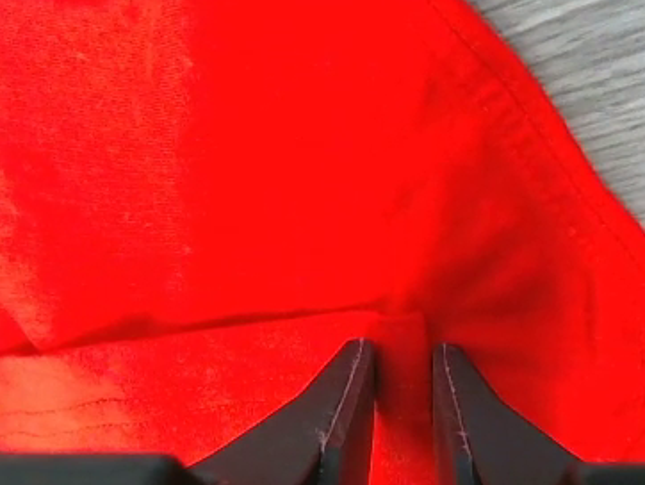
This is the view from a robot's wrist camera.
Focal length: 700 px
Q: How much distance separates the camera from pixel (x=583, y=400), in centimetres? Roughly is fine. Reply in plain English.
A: Pixel (x=583, y=400) has a depth from the camera of 14 centimetres.
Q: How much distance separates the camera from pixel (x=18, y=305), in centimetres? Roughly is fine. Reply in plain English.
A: Pixel (x=18, y=305) has a depth from the camera of 18 centimetres.
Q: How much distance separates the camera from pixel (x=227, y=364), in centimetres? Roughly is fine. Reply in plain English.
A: Pixel (x=227, y=364) has a depth from the camera of 16 centimetres.
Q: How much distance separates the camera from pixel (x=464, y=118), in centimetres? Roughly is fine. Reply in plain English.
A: Pixel (x=464, y=118) has a depth from the camera of 13 centimetres.
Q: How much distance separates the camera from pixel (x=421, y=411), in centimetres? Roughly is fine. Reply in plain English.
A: Pixel (x=421, y=411) has a depth from the camera of 15 centimetres.
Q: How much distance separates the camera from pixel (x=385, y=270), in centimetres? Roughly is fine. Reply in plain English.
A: Pixel (x=385, y=270) has a depth from the camera of 15 centimetres.
